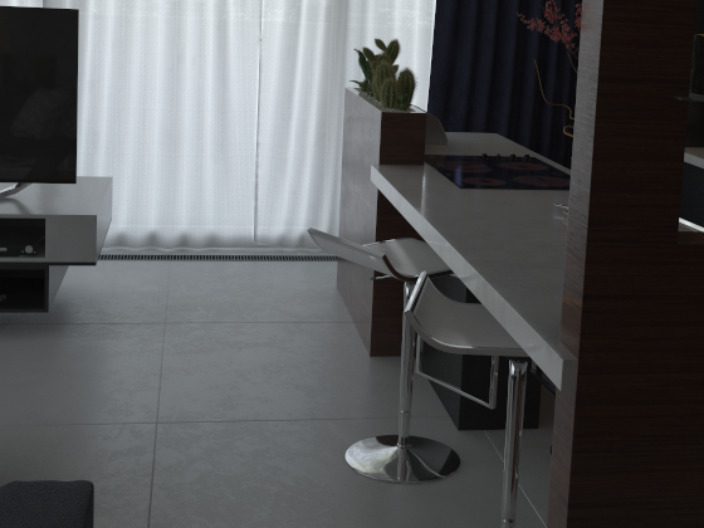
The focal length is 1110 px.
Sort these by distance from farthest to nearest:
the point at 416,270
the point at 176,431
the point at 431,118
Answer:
the point at 431,118, the point at 176,431, the point at 416,270

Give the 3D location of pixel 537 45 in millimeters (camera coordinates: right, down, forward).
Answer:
(1003, -1174, 5887)

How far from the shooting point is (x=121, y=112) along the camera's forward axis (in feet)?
18.8

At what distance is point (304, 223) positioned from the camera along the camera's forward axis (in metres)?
6.08

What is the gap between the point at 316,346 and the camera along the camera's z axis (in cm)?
451

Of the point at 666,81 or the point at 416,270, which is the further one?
the point at 416,270

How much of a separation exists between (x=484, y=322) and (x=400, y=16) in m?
3.48

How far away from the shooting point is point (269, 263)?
579 cm

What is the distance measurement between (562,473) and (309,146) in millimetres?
3999

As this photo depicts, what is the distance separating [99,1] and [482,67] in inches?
80.3

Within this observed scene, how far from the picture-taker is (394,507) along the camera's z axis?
318 cm

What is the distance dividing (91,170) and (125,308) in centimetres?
119

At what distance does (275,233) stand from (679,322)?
4.10 m

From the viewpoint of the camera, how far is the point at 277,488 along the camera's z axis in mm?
3273

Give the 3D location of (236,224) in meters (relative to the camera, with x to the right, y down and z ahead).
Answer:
(-0.62, -0.22, 6.00)

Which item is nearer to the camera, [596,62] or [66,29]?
[596,62]

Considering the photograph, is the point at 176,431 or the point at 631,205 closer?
the point at 631,205

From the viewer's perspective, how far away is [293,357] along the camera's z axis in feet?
14.3

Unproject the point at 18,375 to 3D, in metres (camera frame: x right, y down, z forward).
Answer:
(-1.19, 0.39, 4.08)

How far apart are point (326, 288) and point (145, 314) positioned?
927 mm

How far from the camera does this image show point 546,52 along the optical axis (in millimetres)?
5995

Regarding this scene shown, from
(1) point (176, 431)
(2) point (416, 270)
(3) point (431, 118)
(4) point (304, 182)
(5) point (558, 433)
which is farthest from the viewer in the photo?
(4) point (304, 182)

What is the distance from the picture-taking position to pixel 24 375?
13.4 ft
